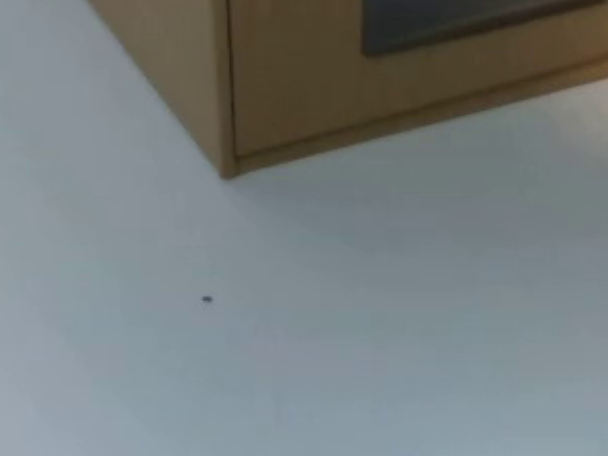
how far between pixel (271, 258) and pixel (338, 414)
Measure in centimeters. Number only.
6.5

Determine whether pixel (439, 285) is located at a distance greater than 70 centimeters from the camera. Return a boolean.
false

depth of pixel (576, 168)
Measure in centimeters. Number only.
40.5

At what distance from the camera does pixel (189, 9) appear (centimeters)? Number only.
37.7

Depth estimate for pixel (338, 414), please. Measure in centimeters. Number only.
32.3

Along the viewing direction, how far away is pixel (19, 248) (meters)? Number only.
0.373

